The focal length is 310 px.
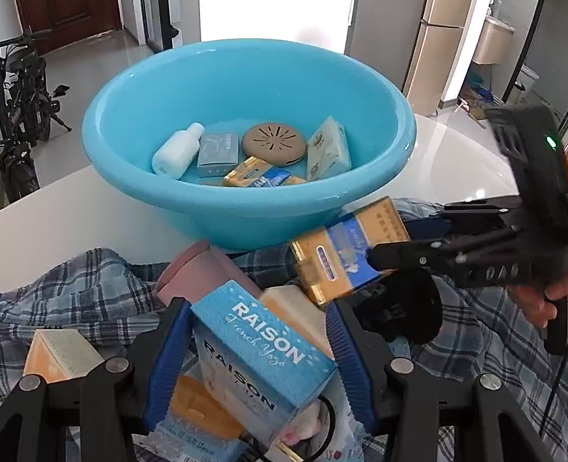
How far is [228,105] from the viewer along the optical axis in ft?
1.266

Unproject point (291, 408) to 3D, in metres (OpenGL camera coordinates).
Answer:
(0.003, -0.057, -0.090)

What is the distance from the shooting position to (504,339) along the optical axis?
24.9 centimetres

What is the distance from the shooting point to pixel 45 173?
51.75 inches

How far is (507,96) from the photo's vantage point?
236.0 centimetres

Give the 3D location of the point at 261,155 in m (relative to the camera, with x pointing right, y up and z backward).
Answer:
(-0.026, 0.087, -0.355)

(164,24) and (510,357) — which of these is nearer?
(510,357)

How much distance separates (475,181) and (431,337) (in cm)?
29.9

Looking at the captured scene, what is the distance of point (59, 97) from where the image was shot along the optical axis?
6.002 ft

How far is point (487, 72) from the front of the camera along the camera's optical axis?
240.1 centimetres

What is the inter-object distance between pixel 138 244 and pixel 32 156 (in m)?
1.798

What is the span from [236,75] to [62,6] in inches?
148.97

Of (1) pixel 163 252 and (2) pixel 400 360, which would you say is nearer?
(2) pixel 400 360

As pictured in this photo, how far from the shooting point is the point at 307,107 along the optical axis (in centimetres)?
38.0

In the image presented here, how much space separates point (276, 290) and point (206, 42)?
32.9 cm

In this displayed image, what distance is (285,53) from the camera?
355 mm

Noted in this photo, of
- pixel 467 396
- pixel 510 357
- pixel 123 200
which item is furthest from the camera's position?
pixel 123 200

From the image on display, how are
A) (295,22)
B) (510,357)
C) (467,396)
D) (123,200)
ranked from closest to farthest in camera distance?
(467,396) → (510,357) → (123,200) → (295,22)

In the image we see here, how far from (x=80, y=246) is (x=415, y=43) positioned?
1720 mm

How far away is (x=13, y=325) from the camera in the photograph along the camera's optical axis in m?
0.174

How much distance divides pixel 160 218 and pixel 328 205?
202 mm

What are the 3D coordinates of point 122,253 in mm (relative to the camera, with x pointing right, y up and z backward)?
(-159, -24, -281)

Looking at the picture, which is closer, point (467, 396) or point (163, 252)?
point (467, 396)
